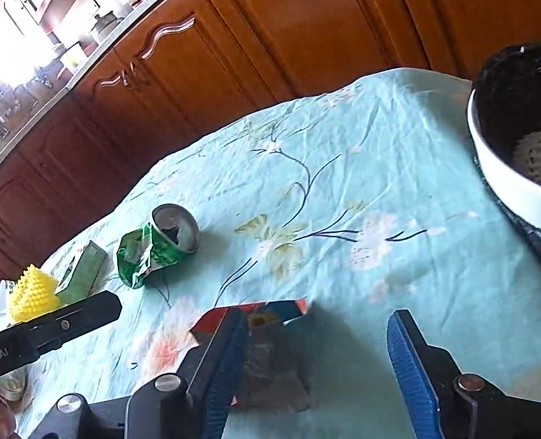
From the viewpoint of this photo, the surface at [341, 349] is 17.0cm away.
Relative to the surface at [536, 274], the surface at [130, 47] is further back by 88.5cm.
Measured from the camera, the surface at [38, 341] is 14.3cm away.
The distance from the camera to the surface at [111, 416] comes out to 7.1cm.
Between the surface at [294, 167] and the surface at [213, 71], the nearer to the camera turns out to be the surface at [294, 167].
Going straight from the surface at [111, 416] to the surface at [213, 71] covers 105.5cm.
